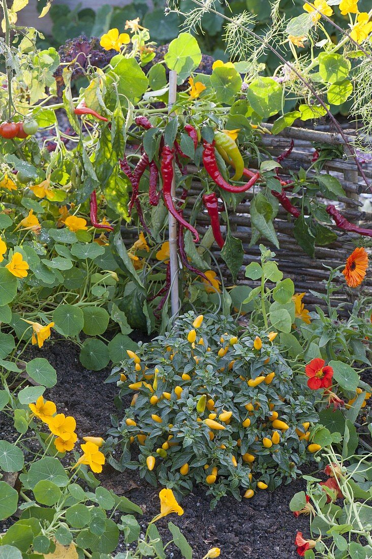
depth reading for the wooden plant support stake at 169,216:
1.51m
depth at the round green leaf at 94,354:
1.49m
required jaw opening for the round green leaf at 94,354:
0.05m
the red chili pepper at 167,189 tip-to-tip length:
0.17m
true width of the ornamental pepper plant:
0.32m
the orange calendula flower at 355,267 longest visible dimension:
0.07m
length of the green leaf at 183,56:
0.09m
